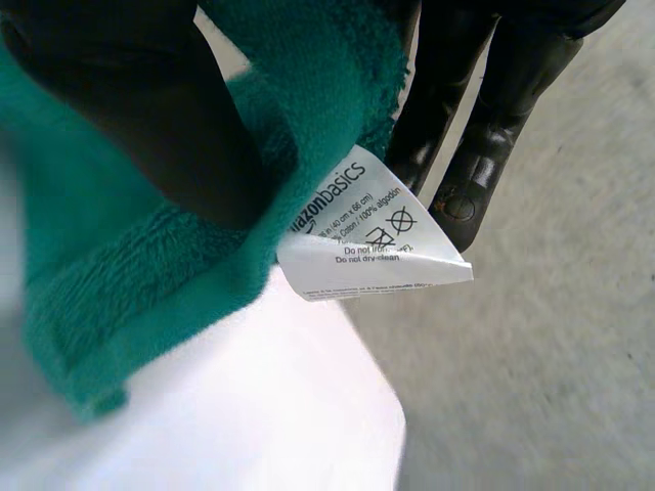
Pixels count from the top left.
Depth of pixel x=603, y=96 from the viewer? 565 mm
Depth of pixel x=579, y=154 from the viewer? 590 mm
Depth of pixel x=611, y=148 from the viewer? 576 mm
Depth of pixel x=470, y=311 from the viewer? 695 mm
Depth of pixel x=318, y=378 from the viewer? 601 mm
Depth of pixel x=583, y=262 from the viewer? 622 mm
